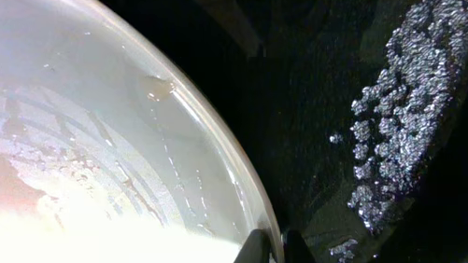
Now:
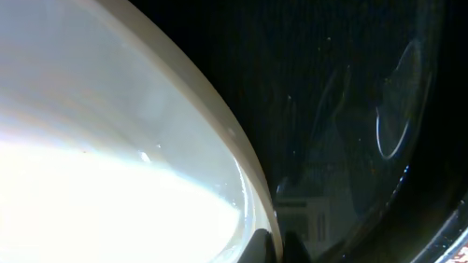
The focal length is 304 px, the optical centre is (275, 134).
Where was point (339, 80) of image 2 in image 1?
moved
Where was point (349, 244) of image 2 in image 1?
[424, 189]
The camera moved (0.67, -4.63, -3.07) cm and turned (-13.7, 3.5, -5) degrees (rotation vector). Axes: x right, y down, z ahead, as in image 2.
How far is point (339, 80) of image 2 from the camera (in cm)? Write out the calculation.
In image 1: it moved, so can't triangulate
Estimated depth ≈ 7.8 cm
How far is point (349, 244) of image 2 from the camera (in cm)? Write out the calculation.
In image 1: (424, 189)
Lens distortion: small
With the camera's turn undone = (424, 189) rotated by (13.7, -3.5, 5) degrees = (397, 127)
Shift in y = 127 − 244 = -117 px
Pixels from centre = 127 − 134 = -7 px
Depth = (focal length × move down − pixels from centre × move ahead) ÷ shift = (304 × (-4.63) − (-7) × (-3.07)) ÷ (-117) = (-1407.52 − 21.49) ÷ (-117) = -1429.01 ÷ (-117) = 12.2 cm
